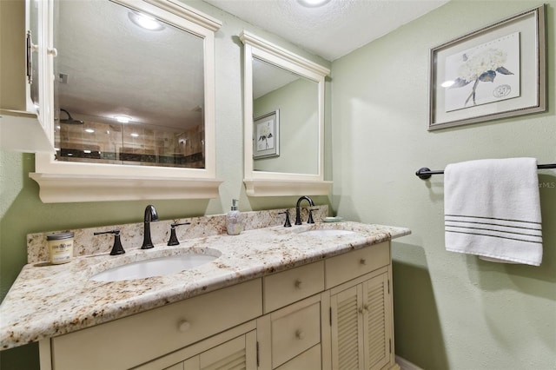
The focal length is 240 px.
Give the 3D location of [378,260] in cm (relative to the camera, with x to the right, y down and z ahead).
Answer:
(53, 40, 129)

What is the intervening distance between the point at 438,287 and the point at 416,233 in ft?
1.02

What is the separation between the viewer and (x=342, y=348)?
42.8 inches

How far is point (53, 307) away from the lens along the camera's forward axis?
1.77 feet

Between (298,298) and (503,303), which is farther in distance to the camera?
(503,303)

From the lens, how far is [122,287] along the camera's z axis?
0.64 m

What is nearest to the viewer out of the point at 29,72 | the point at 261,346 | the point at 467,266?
the point at 29,72

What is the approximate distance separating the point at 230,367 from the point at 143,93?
1.17 metres

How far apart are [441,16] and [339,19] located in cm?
57

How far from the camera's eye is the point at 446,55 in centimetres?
136

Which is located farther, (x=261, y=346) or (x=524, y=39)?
(x=524, y=39)

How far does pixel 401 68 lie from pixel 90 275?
1894 mm

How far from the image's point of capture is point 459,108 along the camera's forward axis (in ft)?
4.29

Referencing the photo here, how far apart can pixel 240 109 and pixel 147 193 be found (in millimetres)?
698

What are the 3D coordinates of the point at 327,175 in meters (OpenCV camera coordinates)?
(0.39, -0.08, 1.92)

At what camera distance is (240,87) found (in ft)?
4.75

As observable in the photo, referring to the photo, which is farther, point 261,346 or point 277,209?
point 277,209

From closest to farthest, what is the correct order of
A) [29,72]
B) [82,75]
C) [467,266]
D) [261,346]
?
[29,72], [261,346], [82,75], [467,266]

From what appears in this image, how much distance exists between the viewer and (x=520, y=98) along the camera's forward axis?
3.68 ft

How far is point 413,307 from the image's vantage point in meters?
1.48

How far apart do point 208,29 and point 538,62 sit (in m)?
1.57

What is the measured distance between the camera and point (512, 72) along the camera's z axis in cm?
114

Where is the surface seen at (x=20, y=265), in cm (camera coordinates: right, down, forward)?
(-92, 29, 86)
